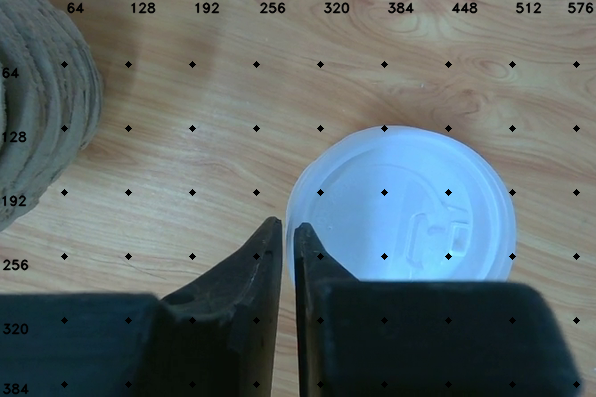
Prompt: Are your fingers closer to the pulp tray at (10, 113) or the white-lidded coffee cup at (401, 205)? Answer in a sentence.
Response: The white-lidded coffee cup is nearer.

